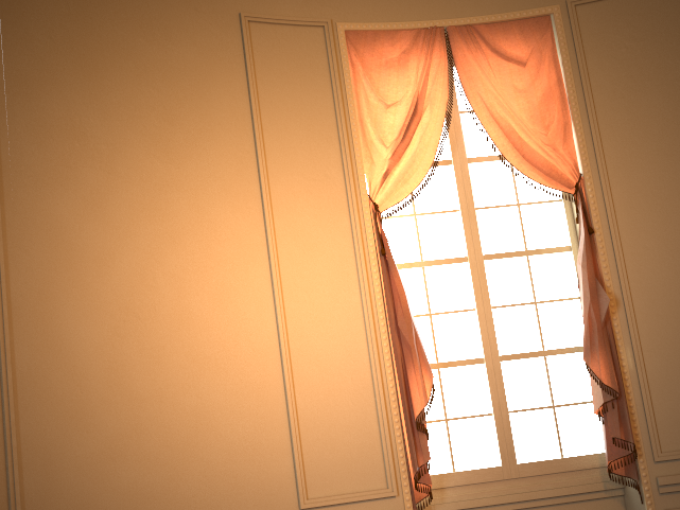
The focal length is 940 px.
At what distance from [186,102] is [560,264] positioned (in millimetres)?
2449

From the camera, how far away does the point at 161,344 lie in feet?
15.3

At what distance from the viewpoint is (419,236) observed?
18.8ft

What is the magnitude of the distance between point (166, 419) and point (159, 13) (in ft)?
7.29

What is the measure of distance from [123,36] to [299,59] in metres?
1.07

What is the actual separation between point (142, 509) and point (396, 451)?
148cm

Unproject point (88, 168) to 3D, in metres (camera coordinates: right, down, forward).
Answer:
(-1.24, -0.43, 4.63)

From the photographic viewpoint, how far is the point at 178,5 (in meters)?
5.28

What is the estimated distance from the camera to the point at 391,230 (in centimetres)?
573

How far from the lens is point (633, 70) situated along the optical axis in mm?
5747

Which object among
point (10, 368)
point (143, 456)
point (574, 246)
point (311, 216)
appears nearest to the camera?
point (10, 368)

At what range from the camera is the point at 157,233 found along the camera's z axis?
4.81 meters

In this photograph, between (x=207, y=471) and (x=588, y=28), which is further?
(x=588, y=28)

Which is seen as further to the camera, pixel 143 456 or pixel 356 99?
pixel 356 99

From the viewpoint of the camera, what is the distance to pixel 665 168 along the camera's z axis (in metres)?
5.59

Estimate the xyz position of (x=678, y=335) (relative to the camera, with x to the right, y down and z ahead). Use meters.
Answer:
(1.92, 0.46, 5.39)

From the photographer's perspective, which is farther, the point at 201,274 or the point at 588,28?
the point at 588,28

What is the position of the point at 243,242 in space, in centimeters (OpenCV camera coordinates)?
(-52, -7, 509)

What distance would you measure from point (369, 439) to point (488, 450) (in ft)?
2.62

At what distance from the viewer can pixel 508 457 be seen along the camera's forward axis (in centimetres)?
545

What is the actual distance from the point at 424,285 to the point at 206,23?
77.8 inches

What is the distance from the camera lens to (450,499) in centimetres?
535

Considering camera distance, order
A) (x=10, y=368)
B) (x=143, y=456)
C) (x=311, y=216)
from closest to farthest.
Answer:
(x=10, y=368) → (x=143, y=456) → (x=311, y=216)
